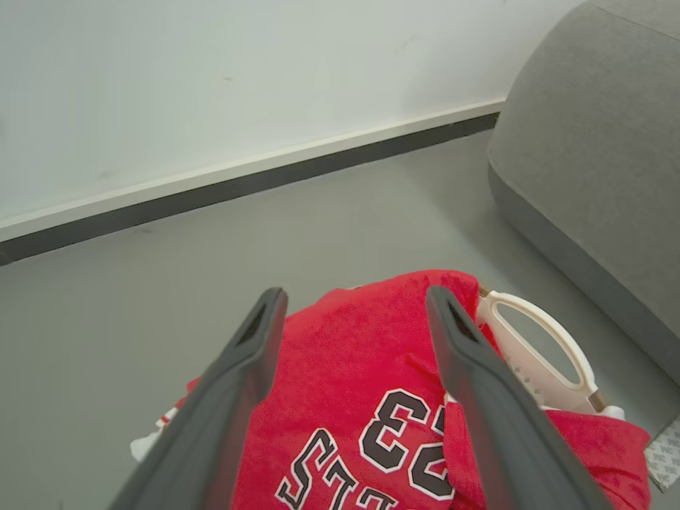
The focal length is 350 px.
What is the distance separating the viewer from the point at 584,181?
394mm

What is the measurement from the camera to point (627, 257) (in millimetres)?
374

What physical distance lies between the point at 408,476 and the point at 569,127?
16.13 inches

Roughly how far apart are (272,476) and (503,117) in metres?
0.514

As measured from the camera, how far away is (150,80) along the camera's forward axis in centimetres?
45.1

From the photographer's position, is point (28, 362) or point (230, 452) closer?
point (230, 452)

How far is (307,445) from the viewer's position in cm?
26.2

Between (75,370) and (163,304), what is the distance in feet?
0.423

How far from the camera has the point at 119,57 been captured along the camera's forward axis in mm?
420

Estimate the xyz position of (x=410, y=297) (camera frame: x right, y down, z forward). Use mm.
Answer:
(67, 41, 327)

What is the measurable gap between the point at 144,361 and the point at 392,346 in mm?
320

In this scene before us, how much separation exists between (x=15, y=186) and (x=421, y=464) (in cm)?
60.4

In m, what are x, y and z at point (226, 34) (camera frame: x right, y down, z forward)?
(-0.147, -0.285, 0.454)

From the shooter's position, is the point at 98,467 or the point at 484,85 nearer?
the point at 98,467

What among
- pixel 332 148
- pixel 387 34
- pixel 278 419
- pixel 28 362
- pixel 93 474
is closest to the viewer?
pixel 278 419

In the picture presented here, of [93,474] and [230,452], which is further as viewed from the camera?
[93,474]

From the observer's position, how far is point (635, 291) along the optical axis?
0.378 meters

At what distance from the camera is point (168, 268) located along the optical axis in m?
0.528

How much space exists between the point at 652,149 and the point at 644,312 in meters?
0.185

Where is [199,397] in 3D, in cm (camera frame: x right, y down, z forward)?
(-2.8, 2.9, 6.8)

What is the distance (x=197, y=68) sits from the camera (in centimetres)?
46.6

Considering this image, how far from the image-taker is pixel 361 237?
57.6 cm

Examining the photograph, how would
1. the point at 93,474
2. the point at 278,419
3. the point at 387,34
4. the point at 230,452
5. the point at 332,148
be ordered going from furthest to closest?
the point at 332,148 > the point at 387,34 > the point at 93,474 > the point at 278,419 > the point at 230,452
